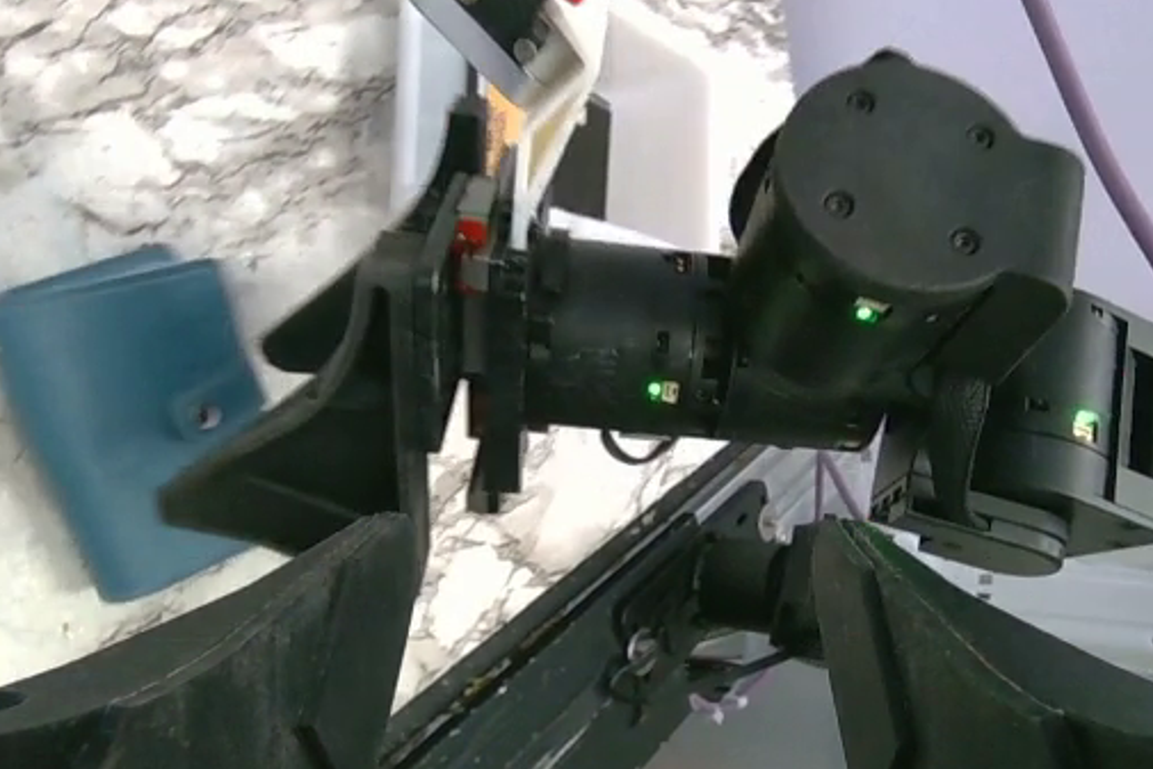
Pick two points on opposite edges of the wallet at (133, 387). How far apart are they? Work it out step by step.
Real span ≈ 10.9 cm
Edge pixels: (84, 267), (206, 567)
Apparent span = √((206 − 84)² + (567 − 267)²) = 324 px
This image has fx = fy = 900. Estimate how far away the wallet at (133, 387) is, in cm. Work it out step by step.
Depth = focal length × real span ÷ apparent span = 900 × 10.9 ÷ 324 = 30.3 cm
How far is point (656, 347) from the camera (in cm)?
24.5
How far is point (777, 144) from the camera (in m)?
0.186
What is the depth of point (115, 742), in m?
0.067
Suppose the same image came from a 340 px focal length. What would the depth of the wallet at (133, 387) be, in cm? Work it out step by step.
Depth = focal length × real span ÷ apparent span = 340 × 10.9 ÷ 324 = 11.4 cm
